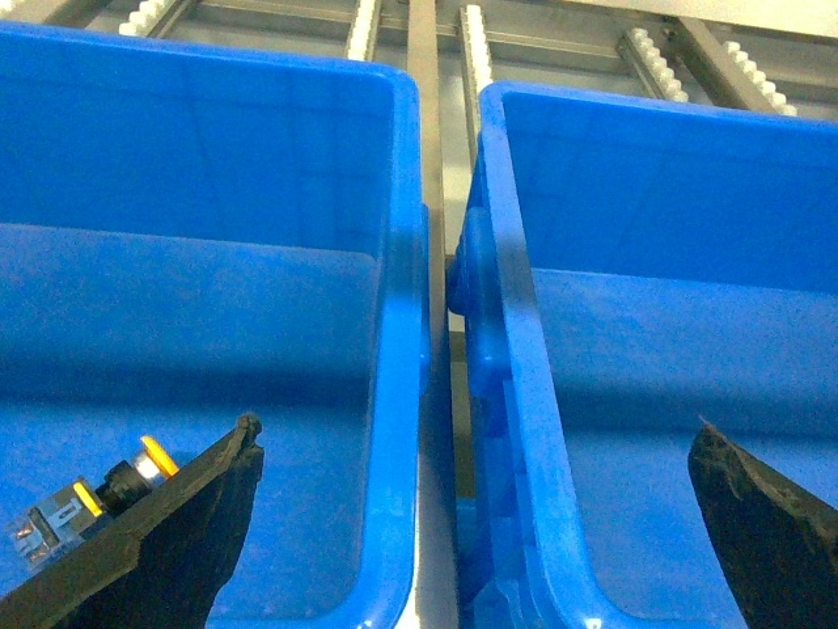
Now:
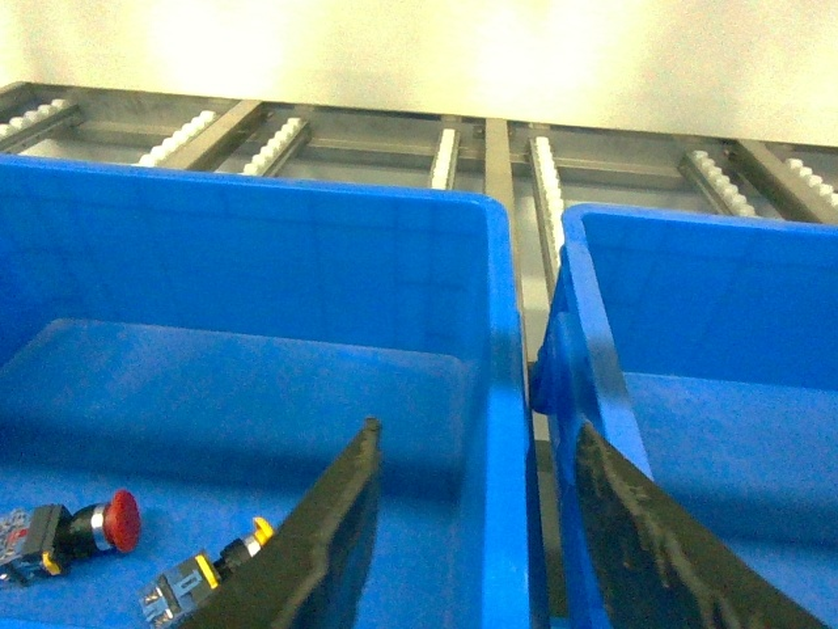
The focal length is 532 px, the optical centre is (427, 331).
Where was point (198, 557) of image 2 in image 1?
[76, 485]
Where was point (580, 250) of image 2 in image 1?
[497, 136]
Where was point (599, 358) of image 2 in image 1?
[508, 260]
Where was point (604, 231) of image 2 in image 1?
[525, 114]
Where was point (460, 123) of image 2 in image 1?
out of view
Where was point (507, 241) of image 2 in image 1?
[415, 124]
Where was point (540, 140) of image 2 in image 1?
[471, 9]
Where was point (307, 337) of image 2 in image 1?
[200, 235]
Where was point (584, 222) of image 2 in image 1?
[505, 103]
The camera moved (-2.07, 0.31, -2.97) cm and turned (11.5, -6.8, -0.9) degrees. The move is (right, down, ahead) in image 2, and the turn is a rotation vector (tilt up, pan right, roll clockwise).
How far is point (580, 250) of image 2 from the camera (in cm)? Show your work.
Same point in image 1: (497, 136)
Lens distortion: small
With the camera's turn undone = (497, 136) rotated by (-11.5, 6.8, 0.9) degrees = (560, 249)
Parallax in x = 560 - 580 = -20 px
Pixels from centre = 560 - 427 = 133 px
Depth = (focal length * move right - pixels from centre * move ahead) / parallax = (532 * (-2.07) - 133 * (-2.97)) / (-20) = (-1101.24 - (-395.01)) / (-20) = -706.23 / (-20) = 35.3 cm
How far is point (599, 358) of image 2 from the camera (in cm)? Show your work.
Same point in image 1: (508, 260)
Lens distortion: small
With the camera's turn undone = (508, 260) rotated by (-11.5, 6.8, 0.9) degrees = (574, 369)
Parallax in x = 574 - 599 = -25 px
Pixels from centre = 574 - 427 = 147 px
Depth = (focal length * move right - pixels from centre * move ahead) / parallax = (532 * (-2.07) - 147 * (-2.97)) / (-25) = (-1101.24 - (-436.59)) / (-25) = -664.65 / (-25) = 26.6 cm
